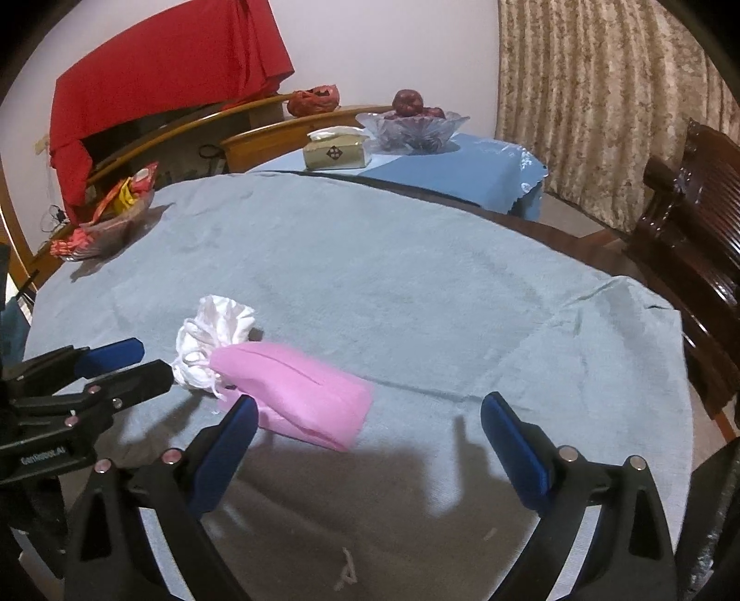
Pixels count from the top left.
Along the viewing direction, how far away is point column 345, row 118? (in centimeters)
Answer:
Around 106.1 cm
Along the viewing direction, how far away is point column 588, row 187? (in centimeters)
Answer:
Around 136.9 cm
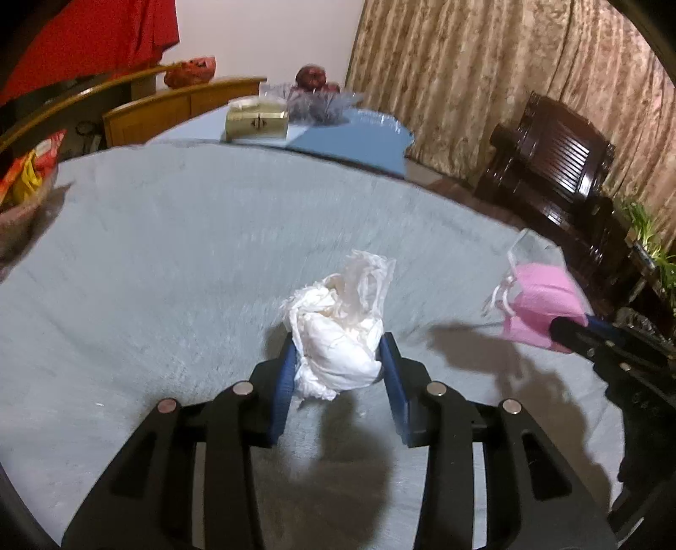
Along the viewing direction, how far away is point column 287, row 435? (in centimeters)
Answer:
Around 12.1 cm
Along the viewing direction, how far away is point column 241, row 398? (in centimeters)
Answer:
Around 7.0 cm
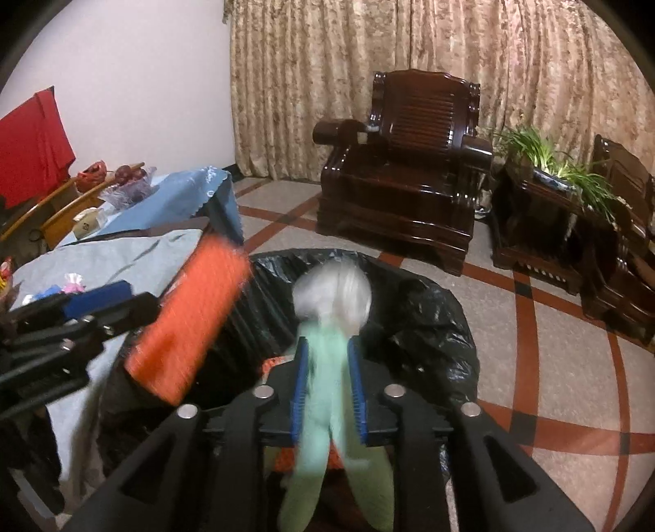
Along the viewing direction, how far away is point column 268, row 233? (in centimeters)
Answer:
Around 143.6 cm
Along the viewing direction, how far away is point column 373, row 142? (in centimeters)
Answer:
Around 142.7 cm
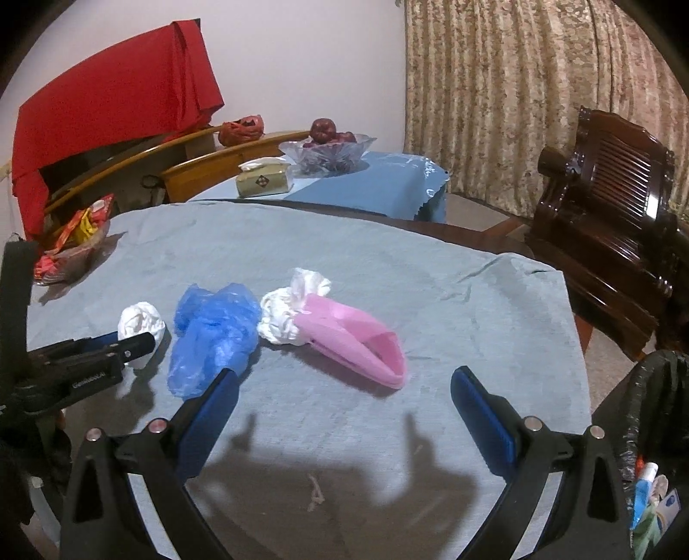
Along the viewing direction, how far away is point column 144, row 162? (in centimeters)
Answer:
Around 100.5 cm
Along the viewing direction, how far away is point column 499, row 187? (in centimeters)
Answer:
Around 167.1 cm
